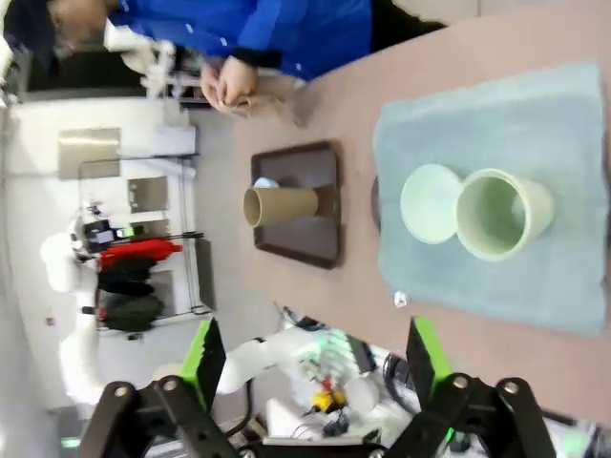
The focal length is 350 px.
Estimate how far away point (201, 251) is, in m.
4.225
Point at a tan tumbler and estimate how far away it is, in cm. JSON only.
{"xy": [268, 205], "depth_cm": 70.9}
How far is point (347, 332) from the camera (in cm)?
77.1
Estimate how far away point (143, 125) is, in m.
3.775
